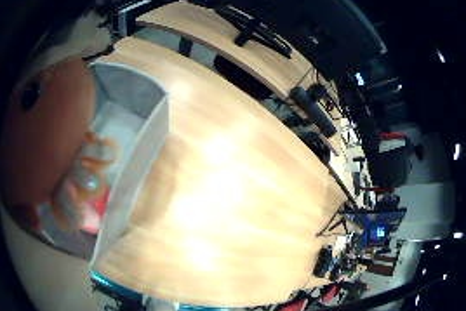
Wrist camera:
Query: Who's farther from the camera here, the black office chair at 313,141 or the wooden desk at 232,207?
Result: the black office chair
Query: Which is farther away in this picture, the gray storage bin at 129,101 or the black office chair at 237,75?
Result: the black office chair
